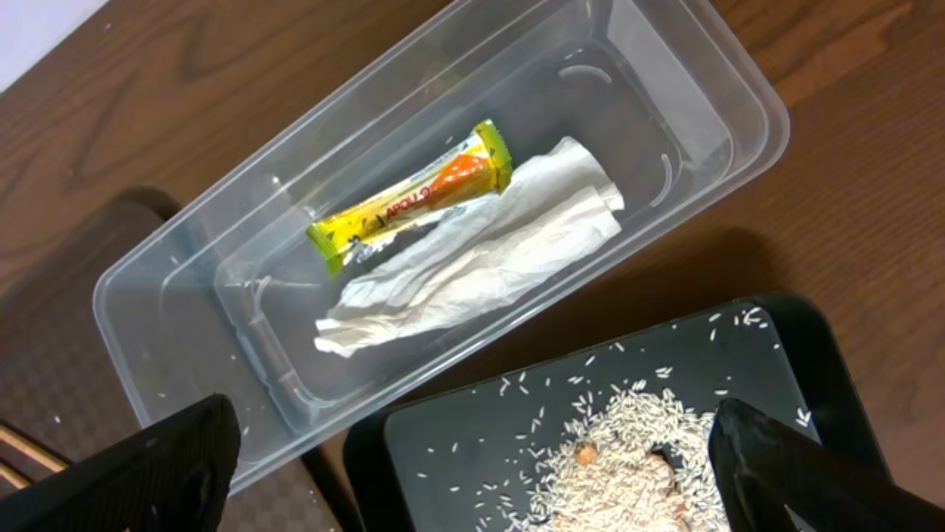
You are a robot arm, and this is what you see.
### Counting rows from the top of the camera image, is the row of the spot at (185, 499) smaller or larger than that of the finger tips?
larger

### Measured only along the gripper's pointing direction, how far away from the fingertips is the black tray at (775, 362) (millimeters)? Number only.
150

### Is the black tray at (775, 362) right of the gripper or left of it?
right

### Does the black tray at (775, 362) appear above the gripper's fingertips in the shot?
yes

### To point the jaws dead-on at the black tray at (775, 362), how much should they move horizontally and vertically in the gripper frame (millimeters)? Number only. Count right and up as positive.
173, -91

